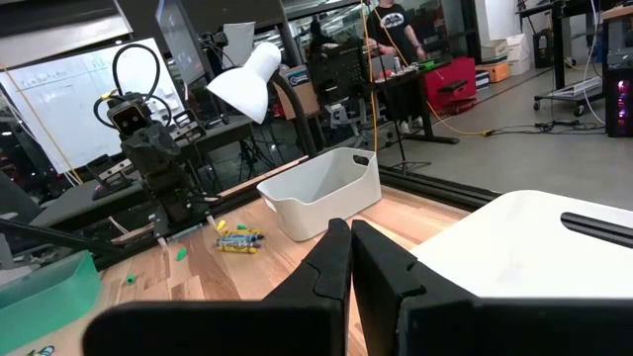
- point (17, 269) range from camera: 2236 mm
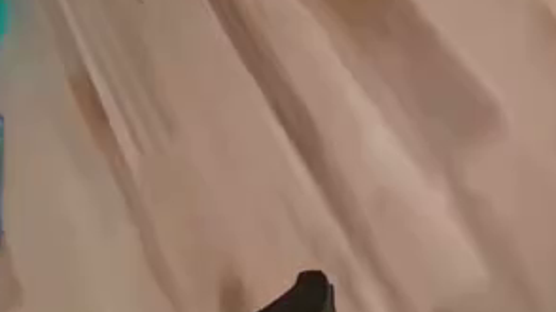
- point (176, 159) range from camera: 345 mm
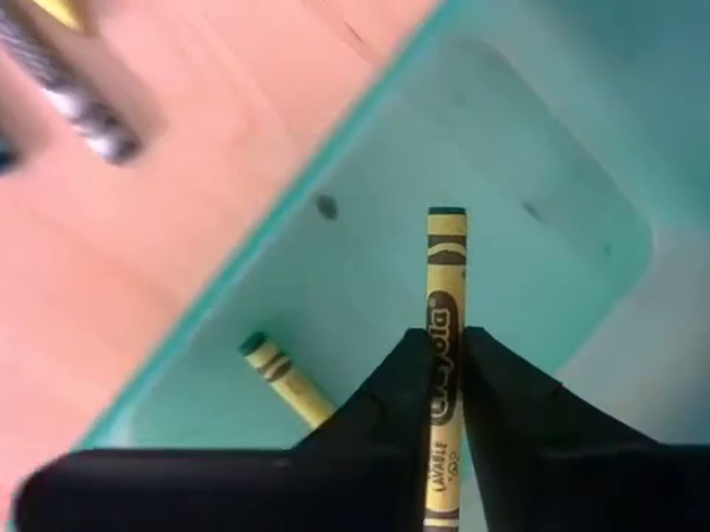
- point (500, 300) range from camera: 158 mm
